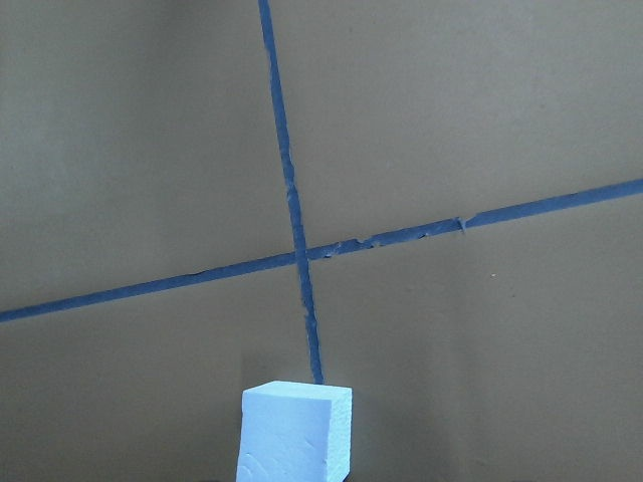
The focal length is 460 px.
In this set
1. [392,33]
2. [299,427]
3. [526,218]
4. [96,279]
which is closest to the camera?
[299,427]

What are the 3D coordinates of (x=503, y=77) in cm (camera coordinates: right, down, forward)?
(14.0, -12.5, 36.0)

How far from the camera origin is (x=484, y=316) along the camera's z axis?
332 mm

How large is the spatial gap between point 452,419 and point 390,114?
0.24 m

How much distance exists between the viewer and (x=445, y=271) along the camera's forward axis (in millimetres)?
345

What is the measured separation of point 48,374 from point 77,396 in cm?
3.8

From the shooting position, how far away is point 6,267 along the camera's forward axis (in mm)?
454

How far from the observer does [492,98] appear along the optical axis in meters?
0.36

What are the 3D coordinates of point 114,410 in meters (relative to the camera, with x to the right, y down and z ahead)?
(-0.178, 0.146, 0.396)

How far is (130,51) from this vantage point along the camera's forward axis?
0.46 metres

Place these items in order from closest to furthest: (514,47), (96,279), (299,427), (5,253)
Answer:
(299,427) < (514,47) < (96,279) < (5,253)

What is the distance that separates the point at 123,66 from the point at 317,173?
0.785 feet

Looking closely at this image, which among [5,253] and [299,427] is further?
[5,253]

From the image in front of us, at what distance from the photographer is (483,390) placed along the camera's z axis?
324 millimetres

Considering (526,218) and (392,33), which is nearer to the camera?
(526,218)

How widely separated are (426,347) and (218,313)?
0.17 m

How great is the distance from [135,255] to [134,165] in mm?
87

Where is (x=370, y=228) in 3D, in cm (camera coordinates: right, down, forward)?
(3.7, -0.9, 36.6)

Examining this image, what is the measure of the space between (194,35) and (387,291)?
306 mm

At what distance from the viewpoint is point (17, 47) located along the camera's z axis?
0.51m

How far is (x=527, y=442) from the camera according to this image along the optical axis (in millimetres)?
311

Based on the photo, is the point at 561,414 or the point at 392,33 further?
the point at 392,33

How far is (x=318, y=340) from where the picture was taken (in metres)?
0.36
